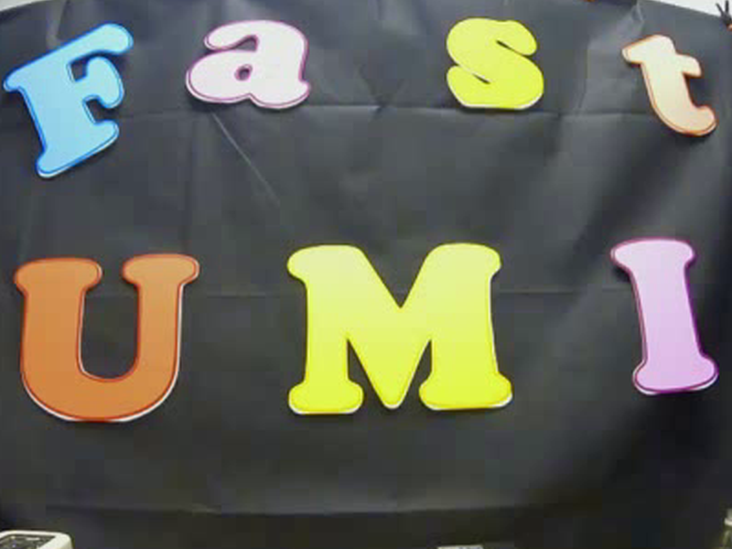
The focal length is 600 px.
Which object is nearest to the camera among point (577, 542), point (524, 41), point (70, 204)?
point (577, 542)

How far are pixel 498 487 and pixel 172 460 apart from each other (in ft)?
1.562

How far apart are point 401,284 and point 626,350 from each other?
372 millimetres

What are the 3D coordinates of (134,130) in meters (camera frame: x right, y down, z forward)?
(-0.392, -0.297, 0.937)

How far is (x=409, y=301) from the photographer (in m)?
0.863

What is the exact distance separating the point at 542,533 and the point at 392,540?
0.226 m

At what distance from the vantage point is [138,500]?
74.1 centimetres

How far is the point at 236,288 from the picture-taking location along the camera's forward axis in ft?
2.836

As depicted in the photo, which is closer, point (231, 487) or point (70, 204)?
point (231, 487)

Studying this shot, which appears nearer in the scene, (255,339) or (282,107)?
(255,339)

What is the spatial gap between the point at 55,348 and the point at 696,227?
1.081 m

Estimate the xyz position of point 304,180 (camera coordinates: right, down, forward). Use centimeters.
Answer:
(-9.6, -17.4, 92.9)

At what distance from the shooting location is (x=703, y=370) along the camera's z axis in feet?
2.747

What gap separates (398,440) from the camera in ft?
2.607

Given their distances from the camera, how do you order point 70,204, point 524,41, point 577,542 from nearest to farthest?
point 577,542 → point 70,204 → point 524,41

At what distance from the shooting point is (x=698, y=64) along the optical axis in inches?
40.70

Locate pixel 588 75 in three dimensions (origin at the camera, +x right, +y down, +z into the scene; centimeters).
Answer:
(42.3, -44.6, 101.0)

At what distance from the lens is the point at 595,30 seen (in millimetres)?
1057

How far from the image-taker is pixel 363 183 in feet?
3.060

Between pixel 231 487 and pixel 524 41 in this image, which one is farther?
pixel 524 41

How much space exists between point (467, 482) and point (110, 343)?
583mm

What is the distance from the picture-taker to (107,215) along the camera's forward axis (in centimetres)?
88.8

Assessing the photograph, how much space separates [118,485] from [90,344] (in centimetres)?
24.8
